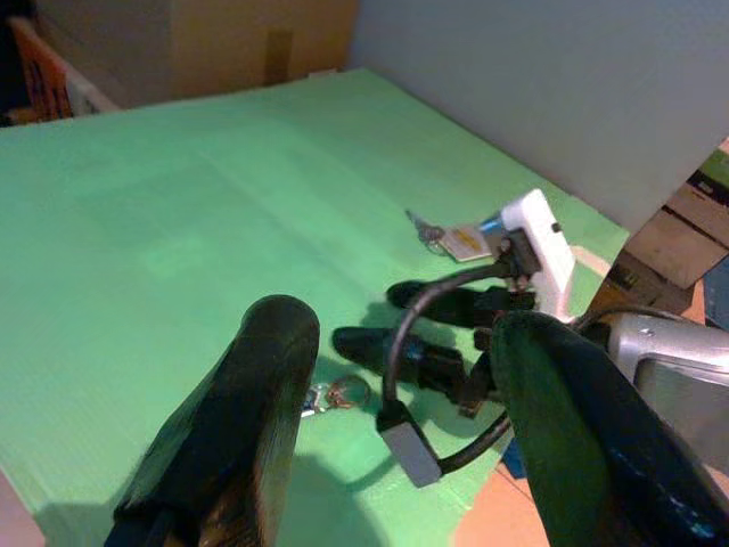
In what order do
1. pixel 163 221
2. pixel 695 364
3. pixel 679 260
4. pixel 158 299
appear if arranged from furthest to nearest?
pixel 679 260
pixel 163 221
pixel 158 299
pixel 695 364

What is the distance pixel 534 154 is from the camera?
2.113 feet

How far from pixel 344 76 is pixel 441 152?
20.7cm

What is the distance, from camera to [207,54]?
53.7cm

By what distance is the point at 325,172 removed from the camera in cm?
47.0

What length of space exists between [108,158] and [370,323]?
26.3cm

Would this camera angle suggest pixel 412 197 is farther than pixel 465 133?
No

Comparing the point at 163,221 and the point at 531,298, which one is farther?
the point at 163,221

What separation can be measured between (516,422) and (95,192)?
36.7 centimetres

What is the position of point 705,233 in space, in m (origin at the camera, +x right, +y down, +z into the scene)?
(0.725, -0.102, 1.009)

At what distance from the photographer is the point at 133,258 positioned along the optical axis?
0.32m

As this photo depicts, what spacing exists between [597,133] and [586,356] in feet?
1.97

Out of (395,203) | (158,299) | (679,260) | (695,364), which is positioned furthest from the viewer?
(679,260)

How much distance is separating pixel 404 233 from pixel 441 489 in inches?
9.37

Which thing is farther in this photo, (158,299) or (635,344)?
(158,299)

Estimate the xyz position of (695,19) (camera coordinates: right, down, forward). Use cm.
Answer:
(33.9, -27.7, 48.6)

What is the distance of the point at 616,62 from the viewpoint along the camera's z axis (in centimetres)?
54.1

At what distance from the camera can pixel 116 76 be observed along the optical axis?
58.7cm

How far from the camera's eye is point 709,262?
1029mm

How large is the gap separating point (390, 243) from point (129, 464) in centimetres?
26.6

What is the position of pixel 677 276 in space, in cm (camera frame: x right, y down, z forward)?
(71.4, -0.6, 108.8)

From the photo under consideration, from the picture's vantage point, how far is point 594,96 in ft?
1.87

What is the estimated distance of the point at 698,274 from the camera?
105.4cm
